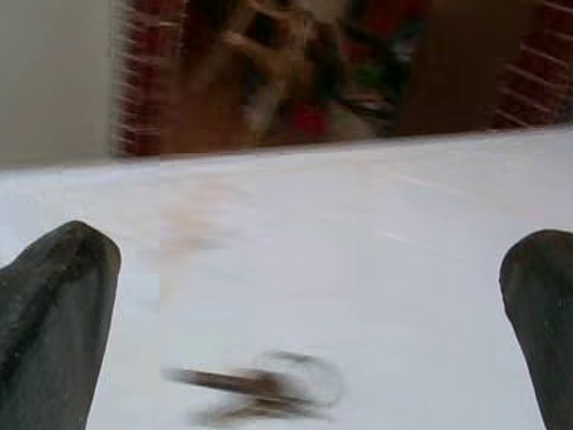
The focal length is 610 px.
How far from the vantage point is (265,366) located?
0.926 feet

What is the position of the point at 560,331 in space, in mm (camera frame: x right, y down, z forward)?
(38, 16, 86)

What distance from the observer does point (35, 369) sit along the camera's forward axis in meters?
0.066

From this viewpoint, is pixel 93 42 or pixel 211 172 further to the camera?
pixel 93 42

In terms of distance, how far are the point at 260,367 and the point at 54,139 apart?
2.091 feet

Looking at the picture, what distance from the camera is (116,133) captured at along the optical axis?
2.737 ft

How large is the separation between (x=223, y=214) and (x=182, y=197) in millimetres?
31

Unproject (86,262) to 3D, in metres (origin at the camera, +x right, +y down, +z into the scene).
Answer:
(-0.028, 0.007, 0.084)

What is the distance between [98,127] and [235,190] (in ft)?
1.540

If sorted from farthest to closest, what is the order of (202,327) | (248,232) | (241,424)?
(248,232) → (202,327) → (241,424)

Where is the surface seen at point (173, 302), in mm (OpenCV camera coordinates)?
(-58, 45, 309)

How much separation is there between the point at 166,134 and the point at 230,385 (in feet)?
2.054

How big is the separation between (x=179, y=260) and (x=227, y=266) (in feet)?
0.091

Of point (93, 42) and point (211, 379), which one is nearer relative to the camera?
point (211, 379)

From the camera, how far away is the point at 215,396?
260mm

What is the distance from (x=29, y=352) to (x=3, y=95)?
0.802 meters

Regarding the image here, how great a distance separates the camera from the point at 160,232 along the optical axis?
366 mm

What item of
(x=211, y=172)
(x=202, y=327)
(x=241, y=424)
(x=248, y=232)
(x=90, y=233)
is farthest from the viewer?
(x=211, y=172)

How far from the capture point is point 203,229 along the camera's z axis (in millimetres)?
379

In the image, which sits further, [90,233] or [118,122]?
[118,122]

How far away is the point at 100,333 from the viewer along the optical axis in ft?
0.302

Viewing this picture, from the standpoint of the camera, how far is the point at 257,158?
48.5 centimetres

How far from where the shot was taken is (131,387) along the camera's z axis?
0.835 ft
